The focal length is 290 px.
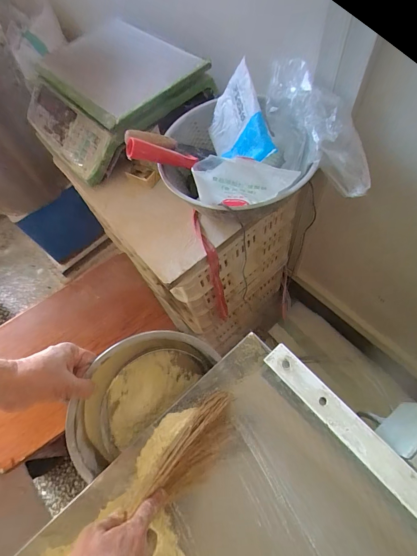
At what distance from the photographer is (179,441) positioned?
0.386 metres

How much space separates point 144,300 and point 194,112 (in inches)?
13.85

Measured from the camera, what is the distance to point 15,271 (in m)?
1.263

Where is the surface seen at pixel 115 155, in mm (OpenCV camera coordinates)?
(-171, -225, 541)

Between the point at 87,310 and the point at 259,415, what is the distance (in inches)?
15.21

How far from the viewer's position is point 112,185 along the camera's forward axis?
567mm

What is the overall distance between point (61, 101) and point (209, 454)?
2.258 feet

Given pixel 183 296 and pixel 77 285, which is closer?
pixel 183 296

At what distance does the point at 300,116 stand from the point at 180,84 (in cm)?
24.7

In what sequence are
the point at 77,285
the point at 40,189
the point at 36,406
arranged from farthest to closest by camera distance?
the point at 40,189 → the point at 77,285 → the point at 36,406

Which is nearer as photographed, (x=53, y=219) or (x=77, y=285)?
(x=77, y=285)

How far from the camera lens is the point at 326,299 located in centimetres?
86.2

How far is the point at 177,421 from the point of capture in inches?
15.70

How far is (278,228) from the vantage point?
2.092 feet

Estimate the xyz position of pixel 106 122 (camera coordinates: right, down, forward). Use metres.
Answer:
(-0.175, -0.268, 0.505)

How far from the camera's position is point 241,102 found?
45.3 cm

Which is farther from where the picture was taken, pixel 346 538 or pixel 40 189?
pixel 40 189

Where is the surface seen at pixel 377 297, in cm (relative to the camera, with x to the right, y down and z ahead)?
(44.5, 5.1, 77.2)

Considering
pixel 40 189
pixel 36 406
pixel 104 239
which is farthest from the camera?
pixel 104 239

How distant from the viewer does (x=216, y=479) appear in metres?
0.387

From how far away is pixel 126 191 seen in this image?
56.6 cm

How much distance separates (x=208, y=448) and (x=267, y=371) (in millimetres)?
135

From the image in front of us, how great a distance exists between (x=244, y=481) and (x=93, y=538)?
0.192 m
